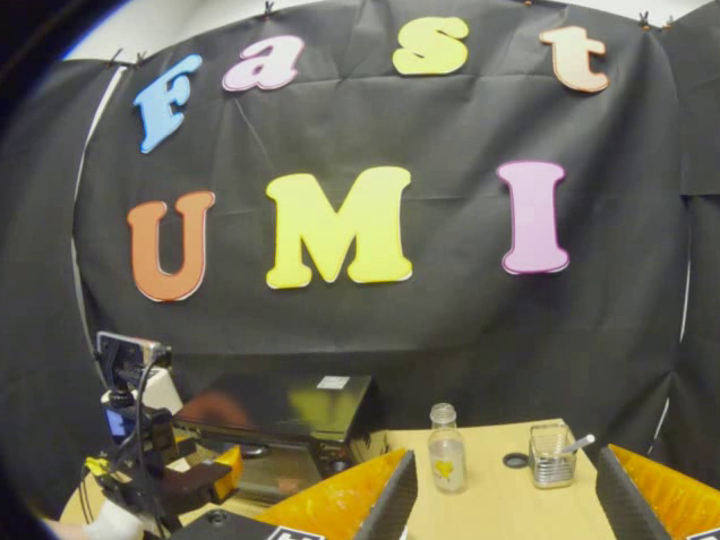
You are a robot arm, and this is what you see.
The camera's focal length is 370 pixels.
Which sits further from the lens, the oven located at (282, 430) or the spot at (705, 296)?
the spot at (705, 296)
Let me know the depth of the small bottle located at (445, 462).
roughly 492 mm
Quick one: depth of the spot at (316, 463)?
roughly 473 mm
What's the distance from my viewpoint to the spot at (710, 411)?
roughly 498 mm
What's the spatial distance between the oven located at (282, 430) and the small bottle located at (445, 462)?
roughly 263 mm
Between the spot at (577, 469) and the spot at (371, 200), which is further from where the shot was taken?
the spot at (371, 200)
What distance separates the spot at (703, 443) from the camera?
roughly 489 mm
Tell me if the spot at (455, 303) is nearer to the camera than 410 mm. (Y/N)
N
